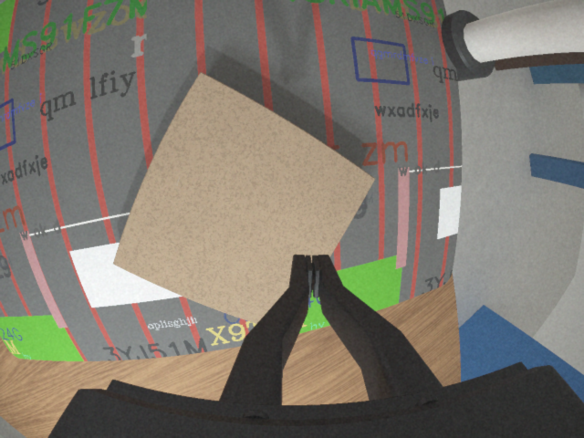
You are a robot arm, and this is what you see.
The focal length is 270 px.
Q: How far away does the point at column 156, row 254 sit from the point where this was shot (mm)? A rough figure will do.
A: 188 mm
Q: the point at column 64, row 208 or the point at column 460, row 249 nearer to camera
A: the point at column 64, row 208
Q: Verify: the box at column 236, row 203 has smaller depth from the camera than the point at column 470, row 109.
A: yes
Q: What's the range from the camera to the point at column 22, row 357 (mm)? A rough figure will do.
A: 193 mm
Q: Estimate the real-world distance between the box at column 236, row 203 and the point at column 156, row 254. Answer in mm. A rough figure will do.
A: 75 mm
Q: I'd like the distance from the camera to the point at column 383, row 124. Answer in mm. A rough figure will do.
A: 237 mm
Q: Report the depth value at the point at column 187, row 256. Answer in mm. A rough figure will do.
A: 195 mm
